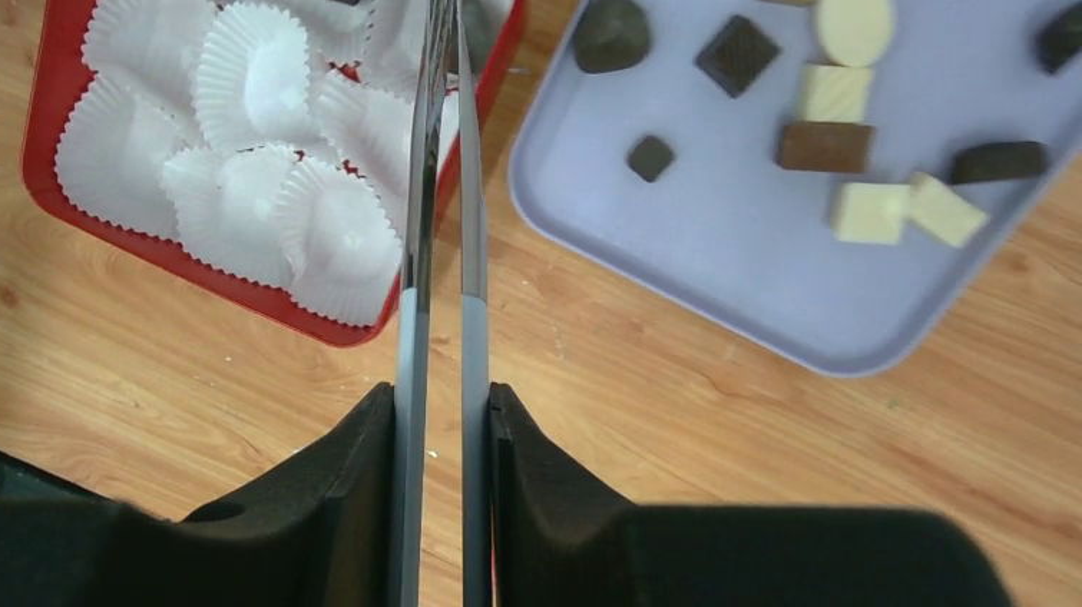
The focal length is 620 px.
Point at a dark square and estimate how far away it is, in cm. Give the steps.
Position in the image: (738, 55)
Endpoints: (716, 36), (759, 74)
Size in pixels = √((759 - 716)² + (74 - 36)²) = 57 px
Actual size ≈ 2.5 cm
Distance from the camera = focal length × actual size / size in pixels = 620 × 2.5 / 57 = 27.2 cm
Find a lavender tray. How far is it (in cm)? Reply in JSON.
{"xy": [717, 234], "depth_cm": 30.6}
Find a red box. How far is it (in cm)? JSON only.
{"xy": [62, 73], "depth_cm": 27.9}
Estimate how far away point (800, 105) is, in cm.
27.7
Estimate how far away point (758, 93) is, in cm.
28.3
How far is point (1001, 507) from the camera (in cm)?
33.8
